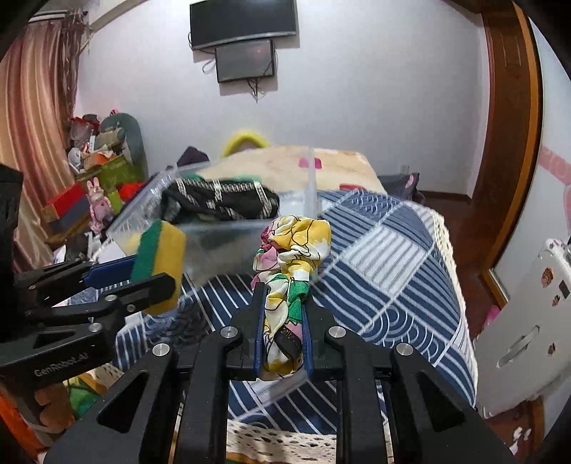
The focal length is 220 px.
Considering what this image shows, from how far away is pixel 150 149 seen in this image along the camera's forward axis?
1.550m

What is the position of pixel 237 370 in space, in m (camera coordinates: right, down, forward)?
(-0.015, 0.045, 0.065)

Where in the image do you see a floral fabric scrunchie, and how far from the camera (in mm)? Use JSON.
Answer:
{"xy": [291, 253], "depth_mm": 119}

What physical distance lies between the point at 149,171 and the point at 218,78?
1029 mm

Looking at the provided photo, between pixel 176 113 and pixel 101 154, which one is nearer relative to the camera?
pixel 101 154

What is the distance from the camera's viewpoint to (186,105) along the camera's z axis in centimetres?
134.7

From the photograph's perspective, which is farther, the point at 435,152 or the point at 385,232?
the point at 435,152

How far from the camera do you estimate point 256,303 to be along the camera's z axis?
9.8cm

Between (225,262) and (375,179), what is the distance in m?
0.694

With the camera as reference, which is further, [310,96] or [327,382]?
[310,96]

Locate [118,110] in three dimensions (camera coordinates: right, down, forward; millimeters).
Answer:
(-1408, -1107, 1301)

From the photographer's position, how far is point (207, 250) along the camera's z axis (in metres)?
0.212

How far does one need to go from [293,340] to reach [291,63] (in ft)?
5.362

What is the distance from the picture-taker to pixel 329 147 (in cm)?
153.7

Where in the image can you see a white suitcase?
[528,321]

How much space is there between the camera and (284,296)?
0.343ft

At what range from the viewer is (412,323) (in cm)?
16.0

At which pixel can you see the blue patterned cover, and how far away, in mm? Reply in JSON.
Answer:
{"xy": [385, 271], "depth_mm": 205}

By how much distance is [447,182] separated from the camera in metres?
1.596

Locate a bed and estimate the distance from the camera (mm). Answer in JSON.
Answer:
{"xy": [286, 161], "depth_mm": 797}

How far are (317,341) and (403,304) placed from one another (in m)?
0.144
